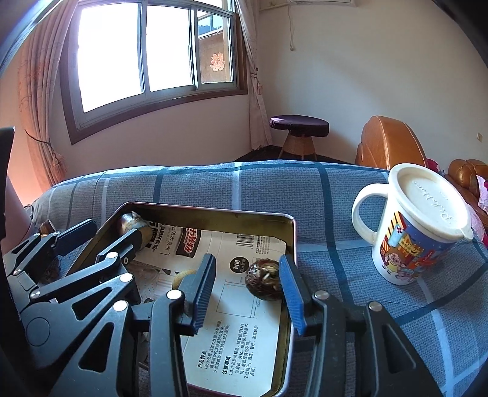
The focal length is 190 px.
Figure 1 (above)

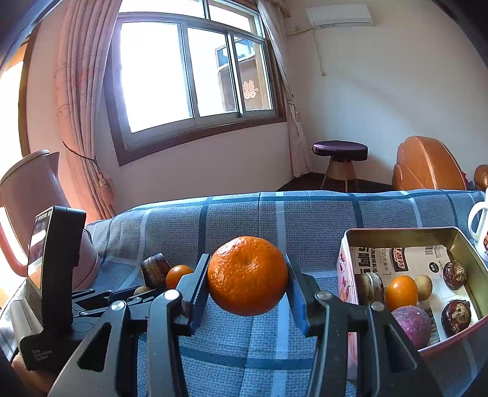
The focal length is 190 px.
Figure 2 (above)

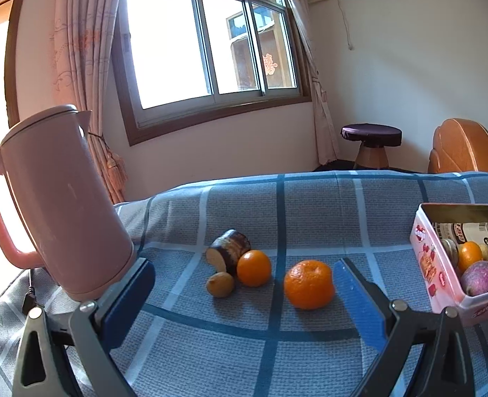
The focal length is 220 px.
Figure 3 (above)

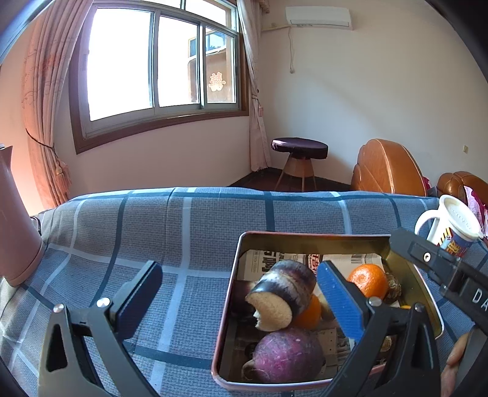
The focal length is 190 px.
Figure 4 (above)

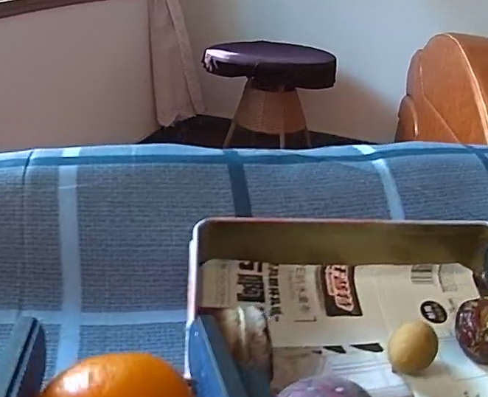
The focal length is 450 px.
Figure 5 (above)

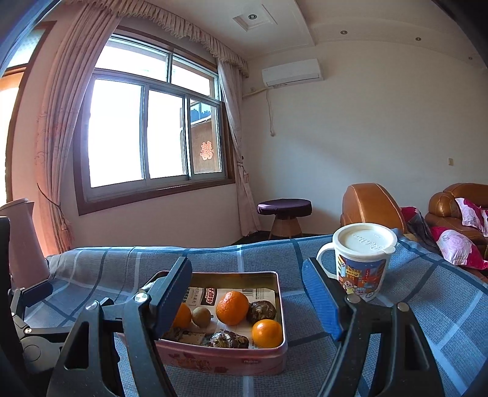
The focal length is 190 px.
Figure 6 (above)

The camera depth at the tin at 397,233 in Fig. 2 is seventeen centimetres.
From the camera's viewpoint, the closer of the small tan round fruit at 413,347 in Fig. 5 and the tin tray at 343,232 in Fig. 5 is the small tan round fruit.
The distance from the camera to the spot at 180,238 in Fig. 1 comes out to twenty centimetres.
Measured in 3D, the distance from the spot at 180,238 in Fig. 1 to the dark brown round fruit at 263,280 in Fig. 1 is twelve centimetres.
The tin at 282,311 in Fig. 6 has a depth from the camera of eighteen centimetres.
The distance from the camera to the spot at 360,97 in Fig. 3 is one hundred ninety-one centimetres.
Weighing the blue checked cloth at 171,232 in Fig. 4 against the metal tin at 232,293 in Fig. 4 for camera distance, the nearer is the metal tin.
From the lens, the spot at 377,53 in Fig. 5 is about two hundred twenty-five centimetres away.
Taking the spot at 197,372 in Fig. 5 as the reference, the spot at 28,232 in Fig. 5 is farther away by fourteen centimetres.
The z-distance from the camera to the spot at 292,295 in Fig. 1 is eight centimetres.
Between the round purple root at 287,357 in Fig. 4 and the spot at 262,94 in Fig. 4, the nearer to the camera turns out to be the round purple root at 287,357 in Fig. 4.
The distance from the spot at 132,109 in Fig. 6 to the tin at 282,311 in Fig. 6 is one hundred seventy centimetres.
